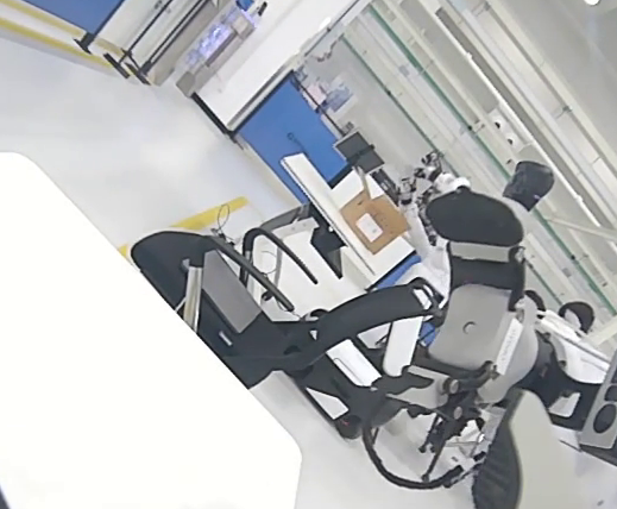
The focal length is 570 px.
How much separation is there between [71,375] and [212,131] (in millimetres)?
5562

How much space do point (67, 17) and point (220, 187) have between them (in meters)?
1.58

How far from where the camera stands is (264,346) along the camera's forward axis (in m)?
1.41

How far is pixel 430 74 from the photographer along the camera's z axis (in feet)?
21.34

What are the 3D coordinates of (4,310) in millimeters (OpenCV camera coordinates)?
(-289, 49, 510)

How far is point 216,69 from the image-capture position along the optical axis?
594.8 cm

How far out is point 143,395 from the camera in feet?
1.96

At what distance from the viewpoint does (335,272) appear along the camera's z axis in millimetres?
2633

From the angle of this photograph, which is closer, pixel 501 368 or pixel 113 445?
pixel 501 368

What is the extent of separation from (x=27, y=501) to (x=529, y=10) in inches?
266.26

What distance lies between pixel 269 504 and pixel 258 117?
19.885ft

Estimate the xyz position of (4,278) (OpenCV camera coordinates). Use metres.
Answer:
(-0.306, 0.020, 0.545)

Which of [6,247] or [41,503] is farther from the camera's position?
[6,247]

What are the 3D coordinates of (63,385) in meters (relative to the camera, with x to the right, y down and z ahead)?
(-0.229, 0.120, 0.500)

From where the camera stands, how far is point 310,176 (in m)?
2.67

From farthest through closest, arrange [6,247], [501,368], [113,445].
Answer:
[6,247]
[113,445]
[501,368]

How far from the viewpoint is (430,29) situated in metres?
6.50

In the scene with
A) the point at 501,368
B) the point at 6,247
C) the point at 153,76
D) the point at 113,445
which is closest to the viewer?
the point at 501,368

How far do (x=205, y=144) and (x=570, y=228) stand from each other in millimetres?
3844

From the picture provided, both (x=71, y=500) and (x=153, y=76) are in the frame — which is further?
(x=153, y=76)

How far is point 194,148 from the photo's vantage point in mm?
4857

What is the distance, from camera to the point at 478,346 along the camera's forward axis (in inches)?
14.63

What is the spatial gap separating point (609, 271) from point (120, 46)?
17.094ft
